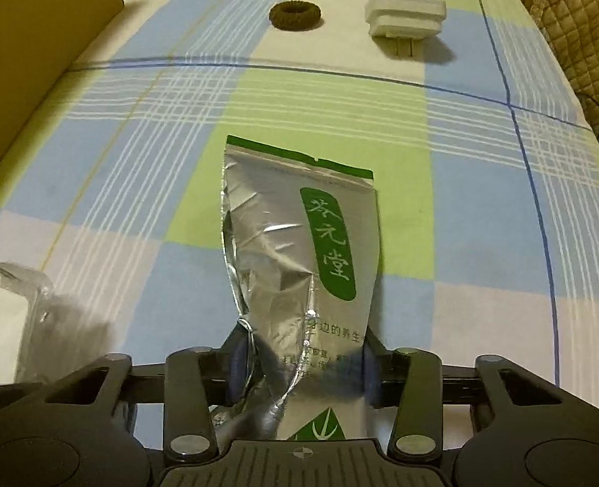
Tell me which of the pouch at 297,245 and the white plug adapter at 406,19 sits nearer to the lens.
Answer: The closer one is the pouch.
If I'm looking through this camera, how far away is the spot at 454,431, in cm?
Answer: About 13.8 centimeters from the camera.
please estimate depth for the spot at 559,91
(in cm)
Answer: 28.5 centimeters from the camera.
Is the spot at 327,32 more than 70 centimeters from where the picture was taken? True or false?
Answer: false
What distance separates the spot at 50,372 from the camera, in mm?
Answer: Close to 166 millimeters.
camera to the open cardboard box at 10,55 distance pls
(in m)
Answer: I'd say 0.227 meters.
